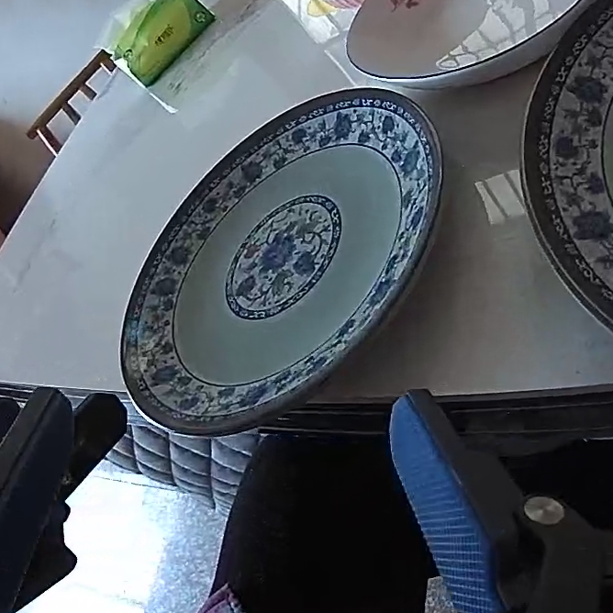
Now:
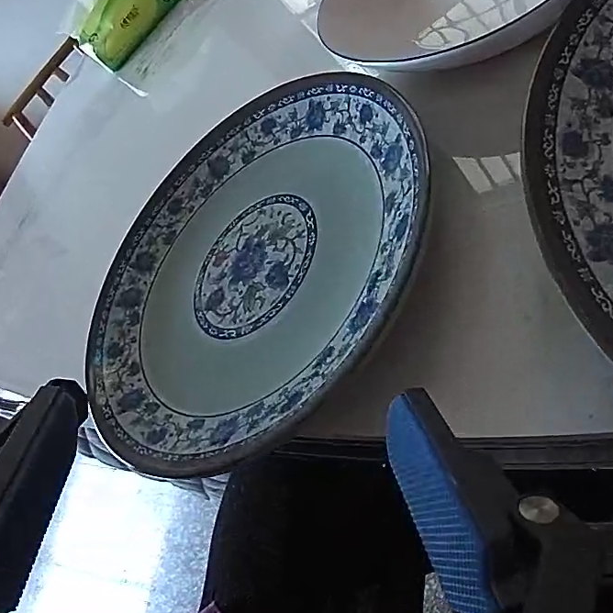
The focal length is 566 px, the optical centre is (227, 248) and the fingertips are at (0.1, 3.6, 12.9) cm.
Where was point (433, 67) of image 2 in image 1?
[449, 84]
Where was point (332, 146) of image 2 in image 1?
[357, 153]
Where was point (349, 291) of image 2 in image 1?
[370, 273]
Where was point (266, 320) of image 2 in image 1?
[293, 302]
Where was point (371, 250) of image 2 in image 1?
[389, 239]
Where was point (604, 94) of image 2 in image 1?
[594, 107]
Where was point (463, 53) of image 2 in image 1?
[475, 72]
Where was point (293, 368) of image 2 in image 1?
[317, 339]
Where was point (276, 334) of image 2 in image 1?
[302, 313]
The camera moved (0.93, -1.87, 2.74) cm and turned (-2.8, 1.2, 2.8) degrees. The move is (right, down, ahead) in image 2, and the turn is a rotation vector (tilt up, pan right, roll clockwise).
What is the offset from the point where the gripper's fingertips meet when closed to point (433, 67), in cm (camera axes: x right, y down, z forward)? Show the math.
Match in image 1: (449, 84)
Lens distortion: too large to triangulate
Depth by eye ≈ 21.8 cm
Right of the camera ≈ 8.7 cm
Down from the camera ≈ -7.6 cm
From the fingertips = (right, down, depth) − fingertips = (8.7, -7.6, 21.8) − (0.1, 3.6, 12.9) = (8.6, -11.2, 8.9) cm
Is that point where the fingertips would close? no
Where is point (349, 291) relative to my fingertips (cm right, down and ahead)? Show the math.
Match in image 1: (370, 273)
Lens distortion: small
With the camera's turn undone = (370, 273) rotated by (2.8, -1.2, -2.8) degrees = (358, 239)
Parallax in y = 239 − 291 = -52 px
Pixels from centre = 239 − 248 = -9 px
Depth = (focal length × move down − pixels from centre × move ahead) ÷ parallax = (566 × (-1.87) − (-9) × 2.74) ÷ (-52) = (-1058.42 − (-24.66)) ÷ (-52) = -1033.76 ÷ (-52) = 19.9 cm
Right of the camera = (x − centre x) × depth ÷ focal length = (349 − 227) × 19.9 ÷ 566 = 4.3 cm
Down from the camera = (y − centre y) × depth ÷ focal length = (291 − 248) × 19.9 ÷ 566 = 1.5 cm
From the fingertips = (right, down, depth) − fingertips = (4.3, 1.5, 19.9) − (0.1, 3.6, 12.9) = (4.2, -2.1, 7.0) cm
Is that point where the fingertips would close? no
